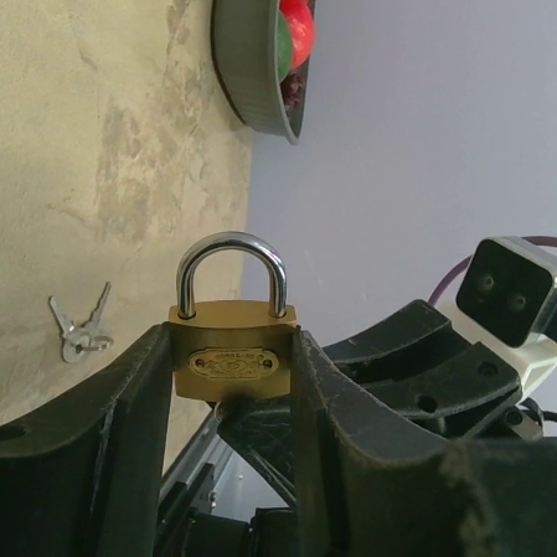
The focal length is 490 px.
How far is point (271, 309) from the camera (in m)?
0.139
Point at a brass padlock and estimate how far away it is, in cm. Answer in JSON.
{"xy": [231, 345], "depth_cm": 13.8}
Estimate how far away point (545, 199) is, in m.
0.629
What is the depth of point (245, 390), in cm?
14.6
